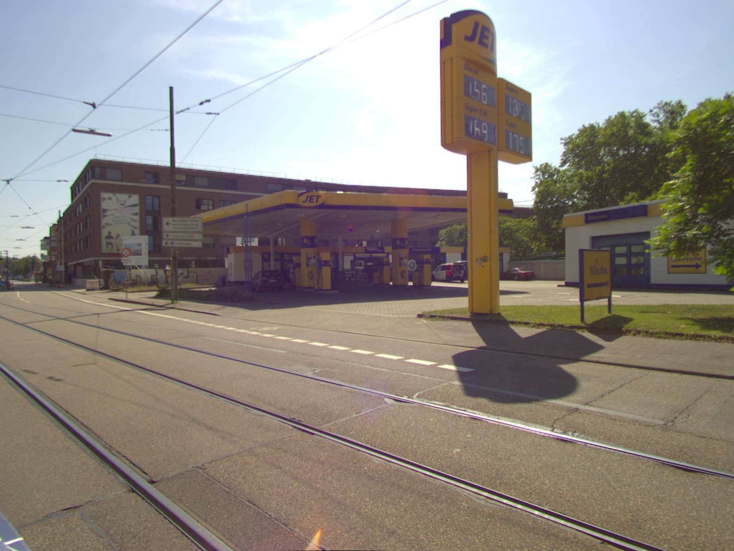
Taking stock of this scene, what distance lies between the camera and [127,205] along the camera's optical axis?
6425cm

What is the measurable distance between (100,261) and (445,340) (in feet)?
213

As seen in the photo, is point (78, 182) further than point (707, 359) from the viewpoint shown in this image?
Yes

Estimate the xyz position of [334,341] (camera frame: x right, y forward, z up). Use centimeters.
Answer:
(-74, 1029, -144)

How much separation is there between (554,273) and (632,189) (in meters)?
11.6

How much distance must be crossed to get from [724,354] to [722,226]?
4158 mm

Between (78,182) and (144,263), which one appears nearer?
(144,263)

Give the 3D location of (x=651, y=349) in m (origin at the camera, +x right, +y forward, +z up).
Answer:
(5.03, 8.45, -1.27)

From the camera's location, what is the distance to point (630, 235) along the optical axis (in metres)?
26.3

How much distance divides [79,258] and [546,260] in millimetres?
70984

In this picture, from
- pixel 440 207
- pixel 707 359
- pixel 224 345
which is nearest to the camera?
pixel 707 359

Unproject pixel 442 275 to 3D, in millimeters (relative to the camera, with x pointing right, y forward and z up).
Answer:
(7450, 45926, 4)

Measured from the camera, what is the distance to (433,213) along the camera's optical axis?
29228 mm

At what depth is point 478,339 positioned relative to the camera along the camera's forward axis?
10261 mm

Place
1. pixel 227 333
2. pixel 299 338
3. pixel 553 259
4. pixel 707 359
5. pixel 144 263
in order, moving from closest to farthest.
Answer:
pixel 707 359, pixel 299 338, pixel 227 333, pixel 144 263, pixel 553 259

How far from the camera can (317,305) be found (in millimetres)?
21048

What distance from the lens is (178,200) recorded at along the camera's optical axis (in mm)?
68284

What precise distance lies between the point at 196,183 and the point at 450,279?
45333mm

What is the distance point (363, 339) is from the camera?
10.7m

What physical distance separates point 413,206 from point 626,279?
12.6 metres

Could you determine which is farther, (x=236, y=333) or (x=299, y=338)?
(x=236, y=333)

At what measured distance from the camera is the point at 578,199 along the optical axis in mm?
58171

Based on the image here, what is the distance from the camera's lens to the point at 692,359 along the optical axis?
7533 mm
